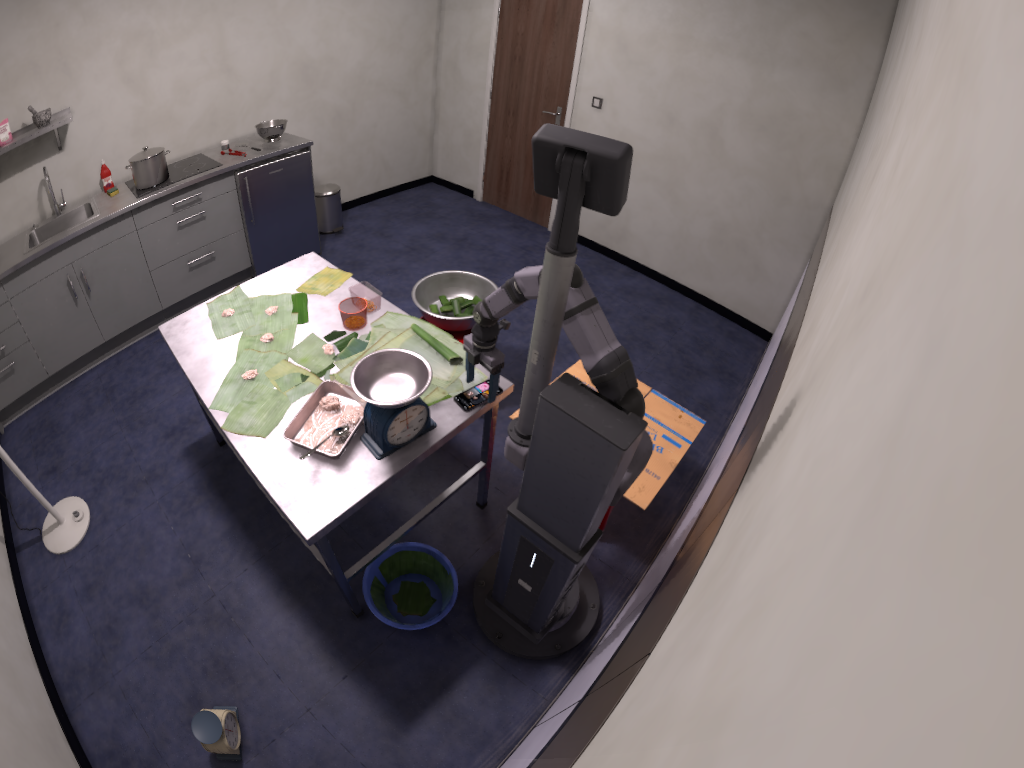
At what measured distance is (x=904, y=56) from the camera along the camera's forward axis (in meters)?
0.756

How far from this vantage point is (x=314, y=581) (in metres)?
1.632

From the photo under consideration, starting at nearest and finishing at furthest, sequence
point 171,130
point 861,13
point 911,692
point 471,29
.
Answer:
point 911,692
point 861,13
point 171,130
point 471,29

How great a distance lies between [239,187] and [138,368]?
128.7 cm

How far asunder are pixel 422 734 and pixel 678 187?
134.74 inches

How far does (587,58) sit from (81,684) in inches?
180.55

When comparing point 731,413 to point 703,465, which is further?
point 731,413

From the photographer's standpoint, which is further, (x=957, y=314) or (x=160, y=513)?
(x=160, y=513)

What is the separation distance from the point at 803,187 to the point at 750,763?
3.193 meters

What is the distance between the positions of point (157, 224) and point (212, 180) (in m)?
0.433

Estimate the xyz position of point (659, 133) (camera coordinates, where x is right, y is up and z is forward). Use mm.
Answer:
(1023, 1737, 2895)

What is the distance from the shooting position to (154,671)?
121.1cm

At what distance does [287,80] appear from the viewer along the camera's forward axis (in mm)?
2795

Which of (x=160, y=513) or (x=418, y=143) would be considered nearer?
(x=160, y=513)

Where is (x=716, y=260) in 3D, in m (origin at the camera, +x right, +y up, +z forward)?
(1.458, 0.881, 3.120)

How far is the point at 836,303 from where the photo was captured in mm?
700

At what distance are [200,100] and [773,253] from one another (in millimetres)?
4048

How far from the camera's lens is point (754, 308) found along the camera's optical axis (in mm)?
3095

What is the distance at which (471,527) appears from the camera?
6.238 ft

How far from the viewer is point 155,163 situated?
2.043m

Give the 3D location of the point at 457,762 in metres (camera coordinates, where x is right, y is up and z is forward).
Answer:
(-0.179, -1.243, 1.219)

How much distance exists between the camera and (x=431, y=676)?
4.713ft

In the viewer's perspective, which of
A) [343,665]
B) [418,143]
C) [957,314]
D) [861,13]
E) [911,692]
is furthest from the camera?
[418,143]
